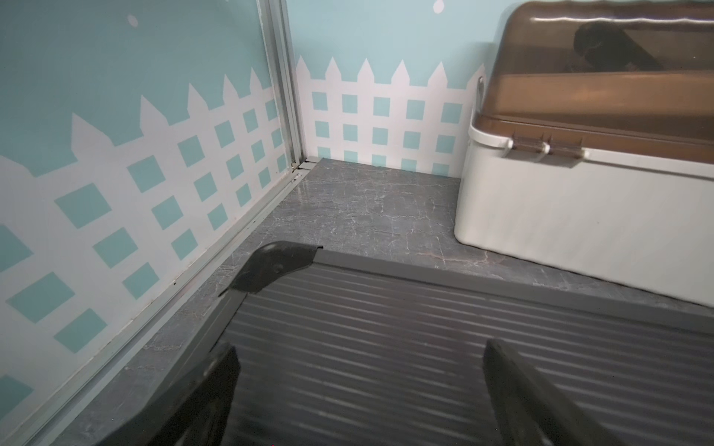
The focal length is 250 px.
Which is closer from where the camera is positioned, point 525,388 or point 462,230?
point 525,388

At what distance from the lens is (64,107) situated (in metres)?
0.202

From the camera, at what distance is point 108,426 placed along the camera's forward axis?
0.565 ft

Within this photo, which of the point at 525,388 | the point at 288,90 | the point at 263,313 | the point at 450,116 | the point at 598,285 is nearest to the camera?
the point at 525,388

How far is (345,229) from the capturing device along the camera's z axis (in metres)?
0.330

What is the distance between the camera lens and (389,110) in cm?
44.6

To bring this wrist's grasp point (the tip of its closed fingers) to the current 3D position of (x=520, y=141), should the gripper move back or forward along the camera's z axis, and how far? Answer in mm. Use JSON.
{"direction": "forward", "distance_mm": 105}

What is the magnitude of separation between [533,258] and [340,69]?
0.393 meters

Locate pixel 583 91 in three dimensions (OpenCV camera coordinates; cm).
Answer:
(15.8, -8.3, 17.6)

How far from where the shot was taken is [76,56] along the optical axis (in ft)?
0.670

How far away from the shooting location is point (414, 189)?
1.322 ft

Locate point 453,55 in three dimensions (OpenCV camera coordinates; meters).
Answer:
(0.141, -0.227, 0.376)

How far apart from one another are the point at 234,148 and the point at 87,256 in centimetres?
20.5

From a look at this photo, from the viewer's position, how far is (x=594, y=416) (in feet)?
0.324

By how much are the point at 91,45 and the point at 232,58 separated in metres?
0.161

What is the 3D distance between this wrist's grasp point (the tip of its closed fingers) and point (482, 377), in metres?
0.056

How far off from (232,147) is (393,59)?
0.283 m

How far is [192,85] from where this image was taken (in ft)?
0.979

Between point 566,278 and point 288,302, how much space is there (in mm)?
290

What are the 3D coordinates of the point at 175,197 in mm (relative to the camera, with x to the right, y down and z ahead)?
(-224, -22, 303)

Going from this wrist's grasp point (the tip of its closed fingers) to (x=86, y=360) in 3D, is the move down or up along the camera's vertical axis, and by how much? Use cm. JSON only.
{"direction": "down", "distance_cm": 8.2}

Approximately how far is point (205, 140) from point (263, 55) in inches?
6.94

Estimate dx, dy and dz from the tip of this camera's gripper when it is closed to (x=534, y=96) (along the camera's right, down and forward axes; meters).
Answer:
(0.132, -0.136, 0.094)

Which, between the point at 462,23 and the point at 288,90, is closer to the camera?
the point at 462,23

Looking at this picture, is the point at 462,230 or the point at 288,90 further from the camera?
the point at 288,90

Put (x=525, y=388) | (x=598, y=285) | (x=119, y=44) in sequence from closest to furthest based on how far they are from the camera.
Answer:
(x=525, y=388) < (x=119, y=44) < (x=598, y=285)

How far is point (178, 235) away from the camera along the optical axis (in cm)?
31.7
